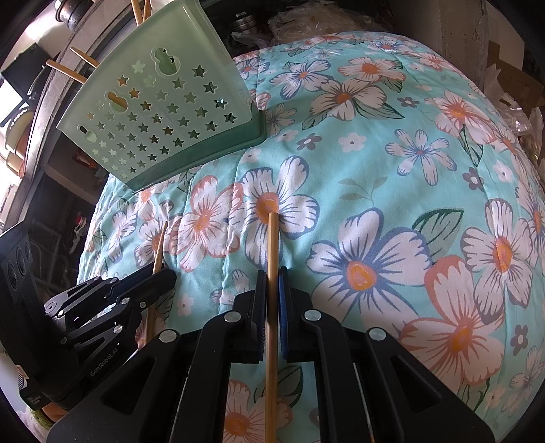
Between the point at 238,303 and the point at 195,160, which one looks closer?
the point at 238,303

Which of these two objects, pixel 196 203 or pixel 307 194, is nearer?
pixel 307 194

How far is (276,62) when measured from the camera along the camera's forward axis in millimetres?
224

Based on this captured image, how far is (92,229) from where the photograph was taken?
24.4 centimetres

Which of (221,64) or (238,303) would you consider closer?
(238,303)

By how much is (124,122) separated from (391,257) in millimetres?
224

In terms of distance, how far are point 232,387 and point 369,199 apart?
5.35 inches

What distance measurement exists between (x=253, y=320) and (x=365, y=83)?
203mm

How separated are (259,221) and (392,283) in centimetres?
8.5

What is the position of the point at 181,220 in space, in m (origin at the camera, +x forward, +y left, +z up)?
(0.162, 0.073, 0.003)

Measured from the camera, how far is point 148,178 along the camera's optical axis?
0.669ft

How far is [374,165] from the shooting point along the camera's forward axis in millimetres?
111

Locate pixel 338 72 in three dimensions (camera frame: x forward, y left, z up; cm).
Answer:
(16.5, -7.0, 15.7)

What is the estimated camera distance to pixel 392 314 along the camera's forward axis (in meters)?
0.080

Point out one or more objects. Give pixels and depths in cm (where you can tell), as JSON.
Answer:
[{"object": "cardboard box", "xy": [511, 68]}, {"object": "basket", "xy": [160, 119], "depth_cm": 14.4}]

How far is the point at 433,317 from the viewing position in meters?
0.070

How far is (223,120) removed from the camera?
0.155 m

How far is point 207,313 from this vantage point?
0.123 m
